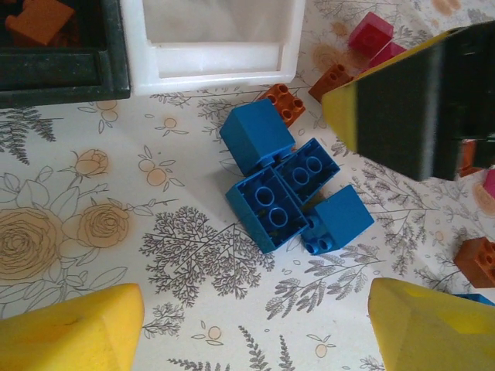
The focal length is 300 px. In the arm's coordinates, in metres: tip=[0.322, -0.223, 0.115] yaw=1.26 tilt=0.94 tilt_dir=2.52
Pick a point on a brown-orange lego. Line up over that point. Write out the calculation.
Brown-orange lego: at (475, 258)
Where the gripper would land: (192, 308)
Error right in the image ≈ 0.234 m
Error up in the image ≈ 0.037 m
Image right, in the arm's axes = (cos(yaw), sin(yaw)) = (cos(1.26), sin(1.26)) = (0.306, 0.952)
Image up, in the arm's axes = (-sin(yaw), cos(yaw)) = (-0.952, 0.306)
Move = error right × image right + error up × image up = 0.234 × (0.306, 0.952) + 0.037 × (-0.952, 0.306) = (0.036, 0.234) m
Goal = tip + move = (0.322, -0.223) + (0.036, 0.234) = (0.358, 0.011) m
Distance to move = √(0.036² + 0.234²) = 0.237 m
Already lined up (within 0.02 m)? 0.237 ≥ 0.02, so no
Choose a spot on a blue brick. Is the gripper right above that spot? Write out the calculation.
Blue brick: at (257, 137)
Where the gripper would land: (192, 308)
Error right in the image ≈ 0.029 m
Error up in the image ≈ 0.103 m
Image right, in the arm's axes = (cos(yaw), sin(yaw)) = (cos(1.26), sin(1.26)) = (0.306, 0.952)
Image up, in the arm's axes = (-sin(yaw), cos(yaw)) = (-0.952, 0.306)
Move = error right × image right + error up × image up = 0.029 × (0.306, 0.952) + 0.103 × (-0.952, 0.306) = (-0.089, 0.059) m
Goal = tip + move = (0.322, -0.223) + (-0.089, 0.059) = (0.233, -0.164) m
Distance to move = √((-0.089)² + 0.059²) = 0.107 m
Lined up (within 0.02 m)? 0.107 ≥ 0.02, so no
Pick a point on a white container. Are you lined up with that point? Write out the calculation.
White container: at (188, 44)
Where the gripper would land: (192, 308)
Error right in the image ≈ -0.023 m
Error up in the image ≈ 0.147 m
Image right, in the arm's axes = (cos(yaw), sin(yaw)) = (cos(1.26), sin(1.26)) = (0.306, 0.952)
Image up, in the arm's axes = (-sin(yaw), cos(yaw)) = (-0.952, 0.306)
Move = error right × image right + error up × image up = -0.023 × (0.306, 0.952) + 0.147 × (-0.952, 0.306) = (-0.147, 0.023) m
Goal = tip + move = (0.322, -0.223) + (-0.147, 0.023) = (0.175, -0.200) m
Distance to move = √((-0.147)² + 0.023²) = 0.149 m
Lined up (within 0.02 m)? 0.149 ≥ 0.02, so no
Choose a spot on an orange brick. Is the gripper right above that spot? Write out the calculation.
Orange brick: at (336, 77)
Where the gripper would land: (192, 308)
Error right in the image ≈ 0.106 m
Error up in the image ≈ 0.183 m
Image right, in the arm's axes = (cos(yaw), sin(yaw)) = (cos(1.26), sin(1.26)) = (0.306, 0.952)
Image up, in the arm's axes = (-sin(yaw), cos(yaw)) = (-0.952, 0.306)
Move = error right × image right + error up × image up = 0.106 × (0.306, 0.952) + 0.183 × (-0.952, 0.306) = (-0.142, 0.157) m
Goal = tip + move = (0.322, -0.223) + (-0.142, 0.157) = (0.180, -0.066) m
Distance to move = √((-0.142)² + 0.157²) = 0.212 m
Lined up (within 0.02 m)? 0.212 ≥ 0.02, so no
